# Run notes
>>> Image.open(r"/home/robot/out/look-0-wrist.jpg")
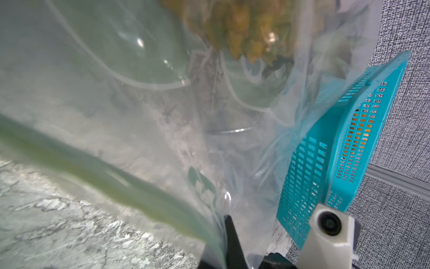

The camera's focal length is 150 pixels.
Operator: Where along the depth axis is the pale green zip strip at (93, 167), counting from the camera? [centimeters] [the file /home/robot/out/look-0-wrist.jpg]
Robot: 12
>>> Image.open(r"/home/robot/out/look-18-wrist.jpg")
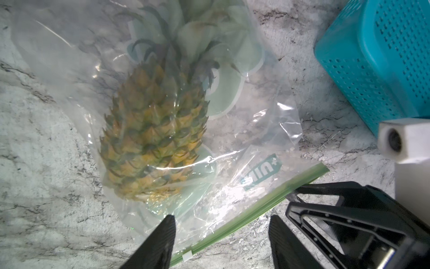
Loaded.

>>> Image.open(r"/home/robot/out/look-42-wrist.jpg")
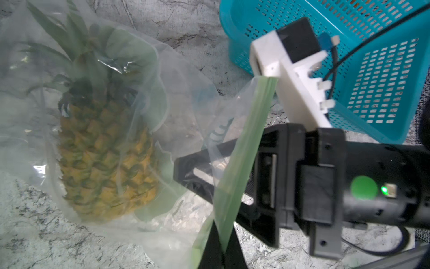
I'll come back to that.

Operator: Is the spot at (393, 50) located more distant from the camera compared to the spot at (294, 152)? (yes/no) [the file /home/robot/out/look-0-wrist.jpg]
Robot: Yes
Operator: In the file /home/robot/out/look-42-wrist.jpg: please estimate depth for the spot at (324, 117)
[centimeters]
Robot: 11
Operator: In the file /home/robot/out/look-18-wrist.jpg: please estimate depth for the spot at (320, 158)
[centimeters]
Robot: 29
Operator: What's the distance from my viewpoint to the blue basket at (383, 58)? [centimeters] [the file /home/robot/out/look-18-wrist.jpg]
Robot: 14
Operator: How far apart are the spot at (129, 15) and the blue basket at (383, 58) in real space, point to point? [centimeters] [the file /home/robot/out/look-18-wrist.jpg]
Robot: 27
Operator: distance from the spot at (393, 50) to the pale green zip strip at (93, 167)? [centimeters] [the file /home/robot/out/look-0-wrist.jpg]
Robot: 60
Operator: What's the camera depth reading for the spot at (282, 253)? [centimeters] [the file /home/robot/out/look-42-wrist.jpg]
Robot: 31
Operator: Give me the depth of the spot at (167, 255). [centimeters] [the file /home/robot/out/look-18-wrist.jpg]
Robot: 8
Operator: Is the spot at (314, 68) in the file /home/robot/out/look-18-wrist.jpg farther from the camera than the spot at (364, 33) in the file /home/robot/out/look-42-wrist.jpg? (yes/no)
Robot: No
